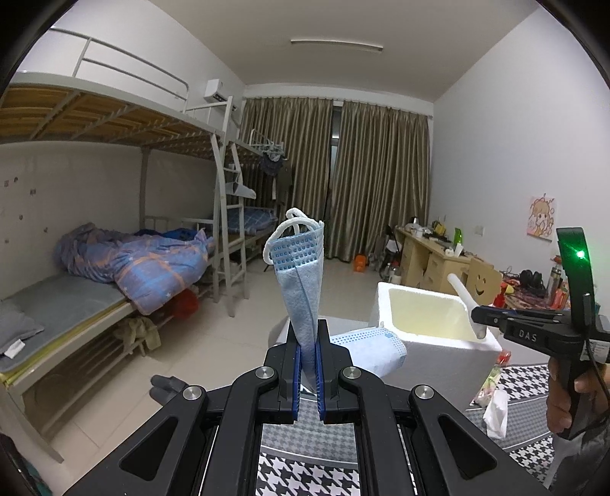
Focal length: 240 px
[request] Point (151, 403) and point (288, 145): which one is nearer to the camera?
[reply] The closer one is point (151, 403).
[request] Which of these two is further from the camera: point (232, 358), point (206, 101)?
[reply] Point (206, 101) sits farther back.
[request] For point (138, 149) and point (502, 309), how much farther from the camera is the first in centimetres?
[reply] I'd say 151 cm.
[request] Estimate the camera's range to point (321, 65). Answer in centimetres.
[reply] About 262 cm from the camera.
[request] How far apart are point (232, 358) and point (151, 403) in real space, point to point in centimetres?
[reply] About 63 cm.
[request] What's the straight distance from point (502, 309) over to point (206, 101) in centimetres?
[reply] Straight line: 371 cm.
